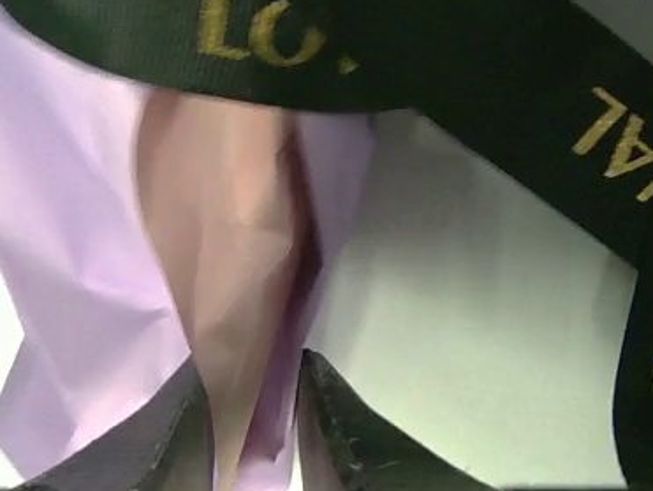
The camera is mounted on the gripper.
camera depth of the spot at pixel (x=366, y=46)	10 cm.
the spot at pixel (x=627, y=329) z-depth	12 cm.
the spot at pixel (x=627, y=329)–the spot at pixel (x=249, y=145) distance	7 cm.
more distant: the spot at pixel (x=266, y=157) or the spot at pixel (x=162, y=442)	The spot at pixel (x=266, y=157).
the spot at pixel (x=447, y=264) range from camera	15 cm.
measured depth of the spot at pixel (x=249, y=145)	12 cm.
